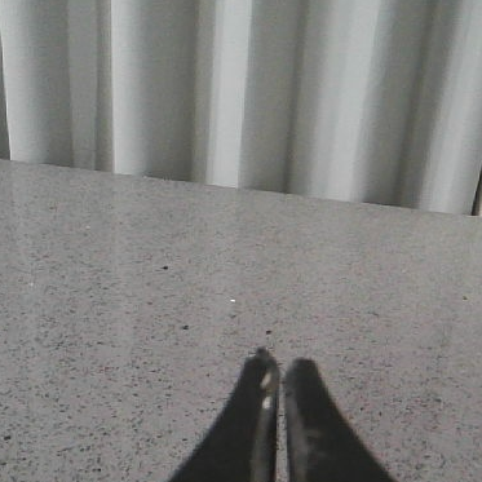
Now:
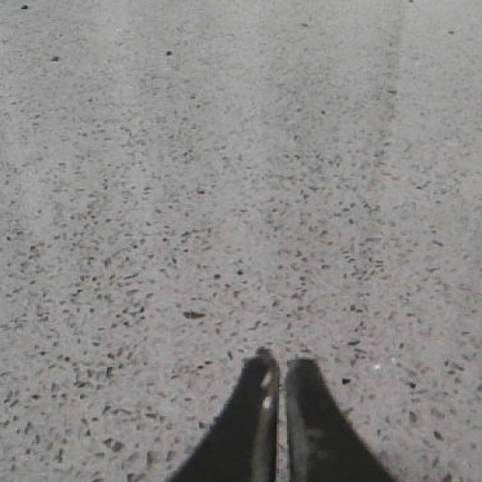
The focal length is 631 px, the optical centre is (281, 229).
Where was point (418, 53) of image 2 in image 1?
[463, 358]
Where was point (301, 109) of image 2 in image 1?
[364, 406]
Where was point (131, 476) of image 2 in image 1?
out of view
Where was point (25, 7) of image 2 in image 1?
[164, 267]
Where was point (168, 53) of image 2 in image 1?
[268, 331]
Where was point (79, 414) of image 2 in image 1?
out of view
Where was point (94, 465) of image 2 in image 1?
out of view
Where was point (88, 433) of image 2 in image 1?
out of view
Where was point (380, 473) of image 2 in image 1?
on the gripper
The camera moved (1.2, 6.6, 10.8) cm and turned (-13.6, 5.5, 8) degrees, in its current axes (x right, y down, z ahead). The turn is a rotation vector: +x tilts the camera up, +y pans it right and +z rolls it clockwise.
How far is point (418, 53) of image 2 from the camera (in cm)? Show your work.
Same point in image 1: (463, 358)
Lens distortion: small
Without the rotation = (463, 358) rotated by (13.6, -5.5, -8) degrees = (402, 184)
Disparity in y = 184 - 53 = 131 px
Pixels from centre = 184 - 229 = -45 px
Depth = (focal length · move down - pixels from centre · move ahead) / disparity = (631 · 6.6 - (-45) · 10.8) / 131 = (4164.6 - (-486)) / 131 = 4650.6 / 131 = 35.5 cm
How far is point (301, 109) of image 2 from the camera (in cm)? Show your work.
Same point in image 1: (364, 406)
Lens distortion: small
Without the rotation = (364, 406) rotated by (13.6, -5.5, -8) degrees = (314, 243)
Disparity in y = 243 - 109 = 134 px
Pixels from centre = 243 - 229 = 14 px
Depth = (focal length · move down - pixels from centre · move ahead) / disparity = (631 · 6.6 - 14 · 10.8) / 134 = (4164.6 - 151.2) / 134 = 4013.4 / 134 = 30.0 cm
